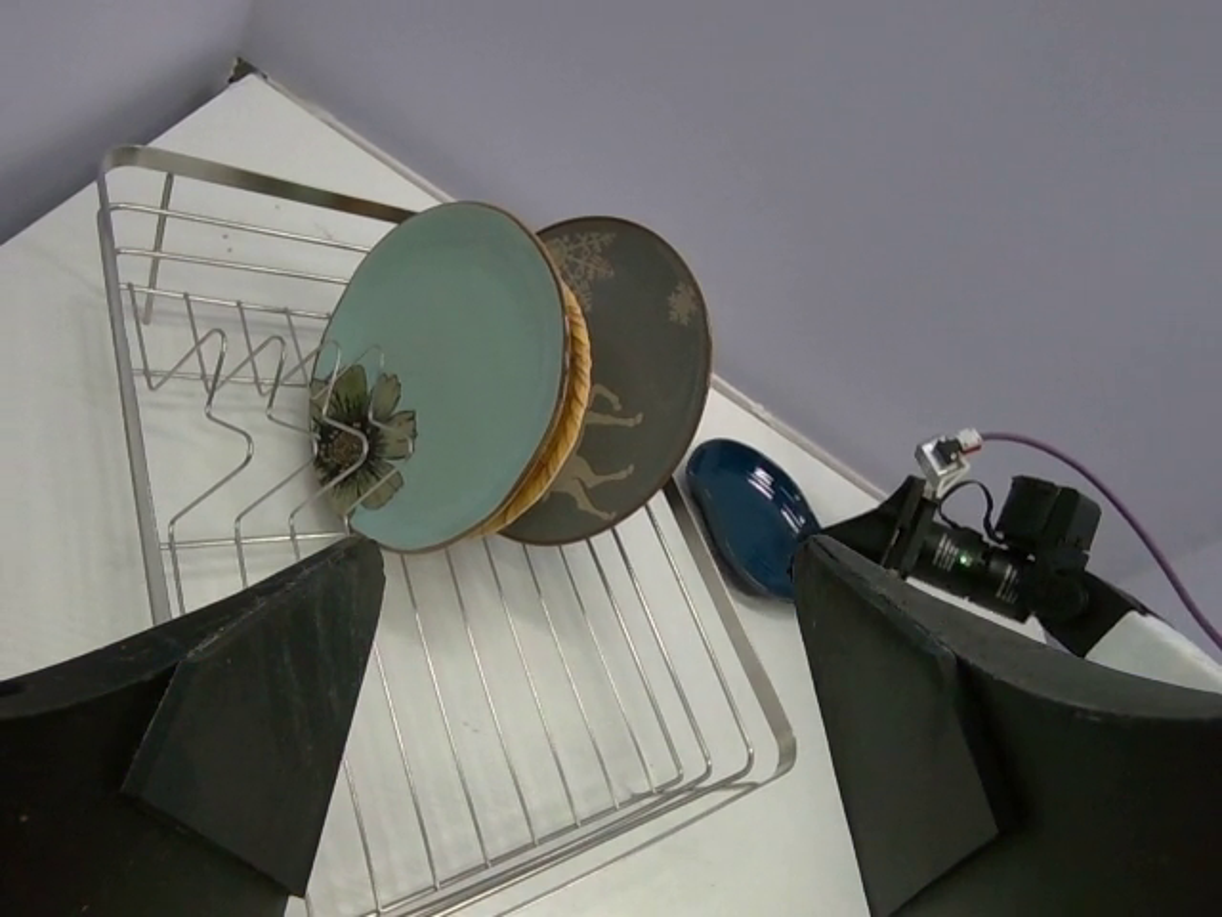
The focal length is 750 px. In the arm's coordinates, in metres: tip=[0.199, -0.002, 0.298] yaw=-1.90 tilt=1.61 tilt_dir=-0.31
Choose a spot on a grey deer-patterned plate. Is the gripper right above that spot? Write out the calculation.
Grey deer-patterned plate: at (631, 402)
Going straight down, the gripper lands at: (235, 863)
Offset right in the picture ~ 0.123 m
Offset up in the picture ~ 0.247 m
Picture right, in the arm's axes = (cos(yaw), sin(yaw)) = (cos(-1.90), sin(-1.90)) = (-0.323, -0.946)
Picture up, in the arm's axes = (-sin(yaw), cos(yaw)) = (0.946, -0.323)
Move = offset right * picture right + offset up * picture up = 0.123 * (-0.323, -0.946) + 0.247 * (0.946, -0.323) = (0.194, -0.196) m
Goal = tip + move = (0.199, -0.002) + (0.194, -0.196) = (0.393, -0.198) m
Distance to move = sqrt(0.194**2 + (-0.196)**2) = 0.276 m
Lined up (within 0.02 m)? 0.276 >= 0.02, so no
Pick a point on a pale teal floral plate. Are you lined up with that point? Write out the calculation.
Pale teal floral plate: at (449, 363)
Going straight down, the gripper lands at: (235, 863)
Offset right in the picture ~ 0.015 m
Offset up in the picture ~ 0.238 m
Picture right, in the arm's axes = (cos(yaw), sin(yaw)) = (cos(-1.90), sin(-1.90)) = (-0.323, -0.946)
Picture up, in the arm's axes = (-sin(yaw), cos(yaw)) = (0.946, -0.323)
Move = offset right * picture right + offset up * picture up = 0.015 * (-0.323, -0.946) + 0.238 * (0.946, -0.323) = (0.220, -0.091) m
Goal = tip + move = (0.199, -0.002) + (0.220, -0.091) = (0.419, -0.093) m
Distance to move = sqrt(0.220**2 + (-0.091)**2) = 0.238 m
Lined up (within 0.02 m)? 0.238 >= 0.02, so no
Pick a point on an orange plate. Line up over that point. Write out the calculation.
Orange plate: at (575, 407)
Going straight down, the gripper lands at: (235, 863)
Offset right in the picture ~ 0.076 m
Offset up in the picture ~ 0.205 m
Picture right, in the arm's axes = (cos(yaw), sin(yaw)) = (cos(-1.90), sin(-1.90)) = (-0.323, -0.946)
Picture up, in the arm's axes = (-sin(yaw), cos(yaw)) = (0.946, -0.323)
Move = offset right * picture right + offset up * picture up = 0.076 * (-0.323, -0.946) + 0.205 * (0.946, -0.323) = (0.169, -0.138) m
Goal = tip + move = (0.199, -0.002) + (0.169, -0.138) = (0.368, -0.140) m
Distance to move = sqrt(0.169**2 + (-0.138)**2) = 0.218 m
Lined up before moving (within 0.02 m)? 0.218 >= 0.02, so no
